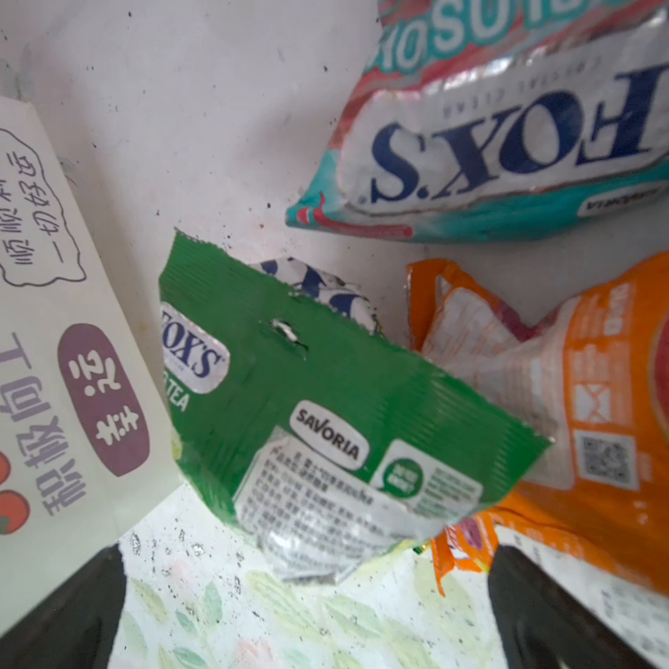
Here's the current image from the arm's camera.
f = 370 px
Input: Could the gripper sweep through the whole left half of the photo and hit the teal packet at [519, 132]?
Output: No.
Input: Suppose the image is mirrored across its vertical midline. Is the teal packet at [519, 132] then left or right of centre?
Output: Left.
